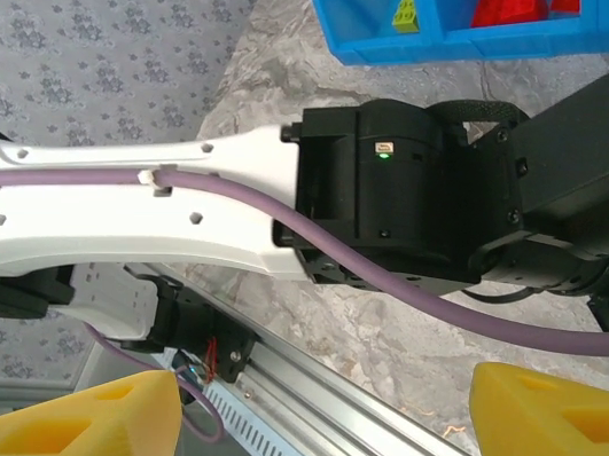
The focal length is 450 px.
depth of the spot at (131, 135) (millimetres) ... 815
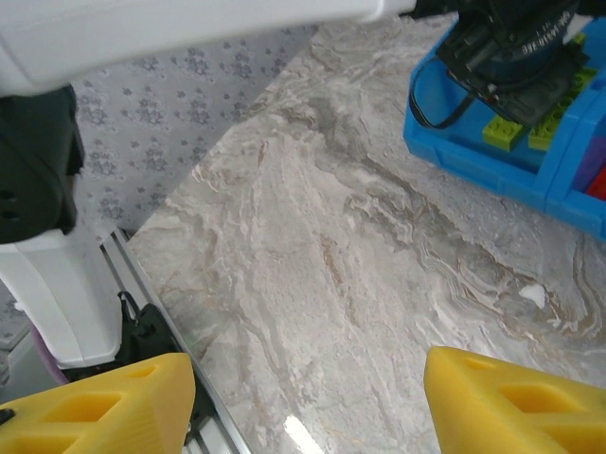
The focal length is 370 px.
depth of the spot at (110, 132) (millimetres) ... 586
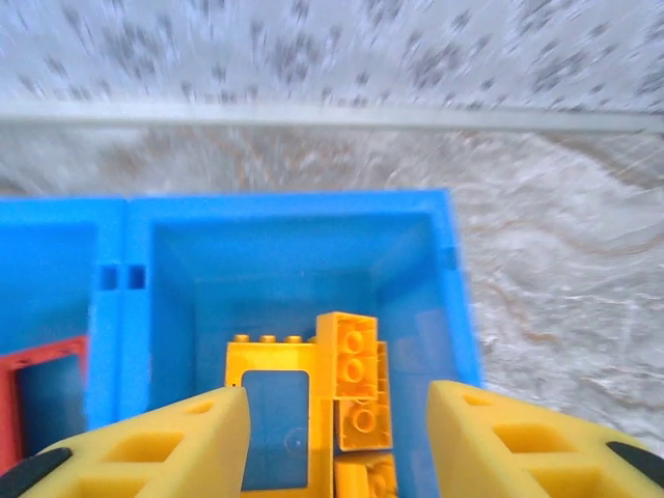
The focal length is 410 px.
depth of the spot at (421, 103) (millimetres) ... 367
